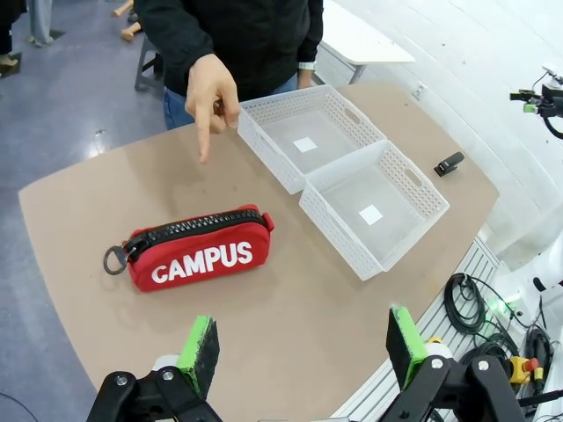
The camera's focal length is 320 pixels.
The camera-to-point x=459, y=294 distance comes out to seventy-nine centimetres.
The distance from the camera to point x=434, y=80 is one hundred eighty centimetres.
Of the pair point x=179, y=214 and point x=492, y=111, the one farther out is point x=492, y=111.
